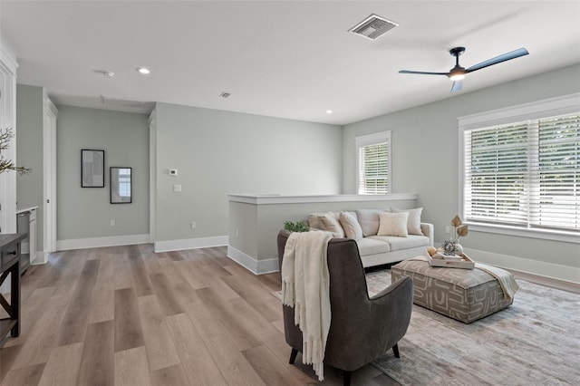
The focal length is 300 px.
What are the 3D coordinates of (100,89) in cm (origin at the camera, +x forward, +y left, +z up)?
(482, 305, 167)

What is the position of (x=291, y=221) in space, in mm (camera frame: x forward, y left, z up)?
(4516, -20, -429)

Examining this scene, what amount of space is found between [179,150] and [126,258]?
2.16 m

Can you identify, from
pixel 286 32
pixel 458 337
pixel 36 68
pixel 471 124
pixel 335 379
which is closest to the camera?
pixel 335 379

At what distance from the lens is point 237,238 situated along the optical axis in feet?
16.1

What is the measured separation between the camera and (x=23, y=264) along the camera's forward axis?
4086 millimetres

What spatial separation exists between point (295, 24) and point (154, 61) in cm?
194

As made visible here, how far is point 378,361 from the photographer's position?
6.97 feet

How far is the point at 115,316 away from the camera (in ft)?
9.49

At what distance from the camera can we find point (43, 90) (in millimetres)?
4684

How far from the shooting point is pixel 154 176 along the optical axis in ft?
19.2

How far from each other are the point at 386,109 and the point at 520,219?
3.08m

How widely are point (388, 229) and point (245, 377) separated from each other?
11.1ft

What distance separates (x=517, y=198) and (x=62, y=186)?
7960mm

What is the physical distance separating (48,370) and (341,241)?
85.5 inches

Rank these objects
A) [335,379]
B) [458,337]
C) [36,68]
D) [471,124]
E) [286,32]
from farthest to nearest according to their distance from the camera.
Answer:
1. [471,124]
2. [36,68]
3. [286,32]
4. [458,337]
5. [335,379]

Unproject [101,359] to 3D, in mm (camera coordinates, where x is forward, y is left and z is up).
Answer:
(2180, 1365, -1207)

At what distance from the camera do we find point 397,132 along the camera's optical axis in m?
6.33

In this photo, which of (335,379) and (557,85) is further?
(557,85)

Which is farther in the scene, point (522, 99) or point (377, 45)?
point (522, 99)

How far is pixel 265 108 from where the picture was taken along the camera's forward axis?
6.10 meters

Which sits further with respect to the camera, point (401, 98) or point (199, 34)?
point (401, 98)

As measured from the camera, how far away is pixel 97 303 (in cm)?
320
